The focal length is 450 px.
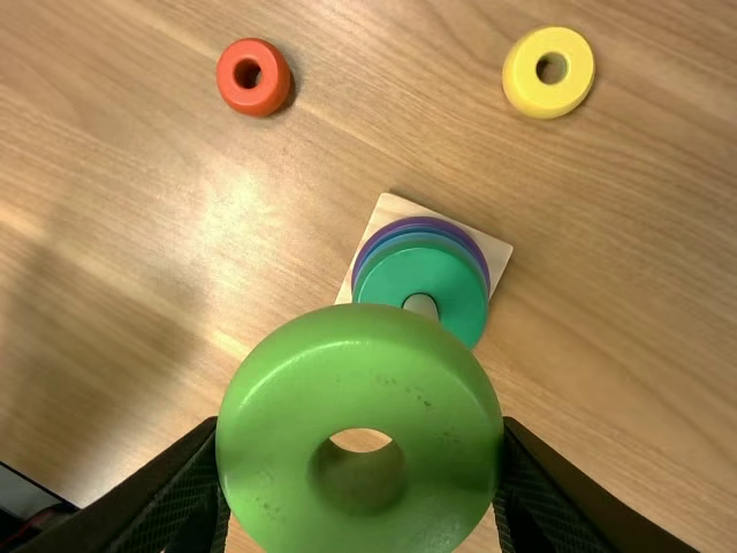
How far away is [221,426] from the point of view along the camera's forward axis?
0.260ft

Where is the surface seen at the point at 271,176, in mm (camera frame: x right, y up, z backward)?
(-57, 65, -286)

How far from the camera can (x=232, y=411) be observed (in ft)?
0.254

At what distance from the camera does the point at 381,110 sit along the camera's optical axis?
272 millimetres

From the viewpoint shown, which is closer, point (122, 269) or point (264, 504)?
point (264, 504)

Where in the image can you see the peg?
(423, 307)

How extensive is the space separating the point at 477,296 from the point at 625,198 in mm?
144

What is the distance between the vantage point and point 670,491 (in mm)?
290

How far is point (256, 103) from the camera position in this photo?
26.0 cm

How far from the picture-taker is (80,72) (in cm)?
28.8

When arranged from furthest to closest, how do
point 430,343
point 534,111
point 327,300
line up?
point 327,300, point 534,111, point 430,343

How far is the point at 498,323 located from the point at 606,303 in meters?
0.067

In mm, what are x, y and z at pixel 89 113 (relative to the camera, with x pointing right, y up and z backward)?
(-179, 109, -292)

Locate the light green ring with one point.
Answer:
[358, 393]

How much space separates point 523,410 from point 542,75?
0.207 meters

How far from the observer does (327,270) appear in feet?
0.955

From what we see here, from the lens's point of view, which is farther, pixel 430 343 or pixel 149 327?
pixel 149 327

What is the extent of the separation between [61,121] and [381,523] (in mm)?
330

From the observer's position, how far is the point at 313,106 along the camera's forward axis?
0.276 meters
